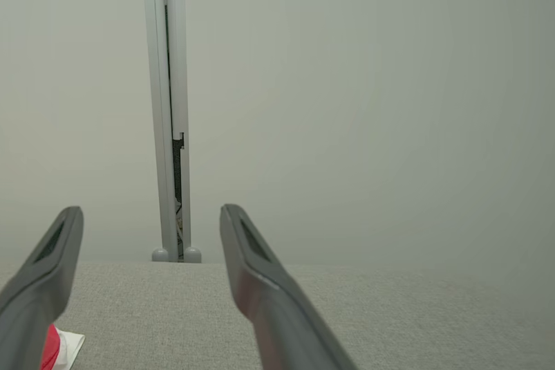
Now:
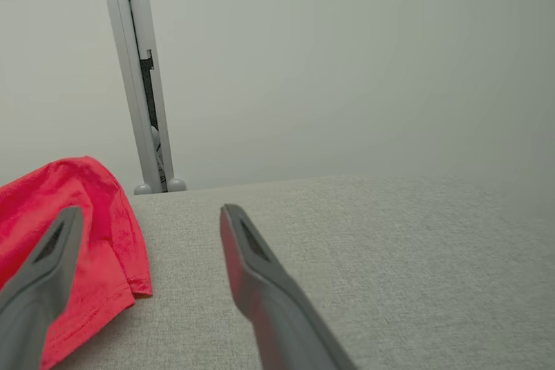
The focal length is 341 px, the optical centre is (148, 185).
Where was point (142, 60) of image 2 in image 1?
[174, 140]
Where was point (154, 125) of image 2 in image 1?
[178, 197]
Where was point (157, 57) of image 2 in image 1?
[188, 137]
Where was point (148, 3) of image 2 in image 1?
[185, 94]
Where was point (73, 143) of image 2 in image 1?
[102, 203]
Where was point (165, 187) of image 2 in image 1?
[181, 254]
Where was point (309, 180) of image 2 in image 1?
[317, 268]
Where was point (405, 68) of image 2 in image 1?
[410, 171]
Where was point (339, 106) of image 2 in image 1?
[349, 198]
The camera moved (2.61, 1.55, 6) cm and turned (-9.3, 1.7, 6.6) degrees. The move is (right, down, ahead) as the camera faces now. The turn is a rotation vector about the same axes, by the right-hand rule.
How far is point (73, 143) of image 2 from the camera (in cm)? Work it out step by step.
In image 1: (102, 203)
Lens distortion: small
With the camera's turn undone = (102, 203) rotated by (9.3, -1.7, -6.6) degrees = (91, 153)
Parallax in x = 91 - 73 = 18 px
Pixels from centre = 91 - 148 = -57 px
Depth = (focal length * move right - pixels from centre * move ahead) / parallax = (341 * 2.61 - (-57) * 6) / 18 = (890.01 - (-342)) / 18 = 1232.01 / 18 = 68.4 cm
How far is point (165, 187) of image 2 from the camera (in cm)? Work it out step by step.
In image 1: (181, 254)
Lens distortion: small
With the camera's turn undone = (181, 254) rotated by (9.3, -1.7, -6.6) degrees = (175, 194)
Parallax in x = 175 - 165 = 10 px
Pixels from centre = 175 - 148 = 27 px
Depth = (focal length * move right - pixels from centre * move ahead) / parallax = (341 * 2.61 - 27 * 6) / 10 = (890.01 - 162) / 10 = 728.01 / 10 = 72.8 cm
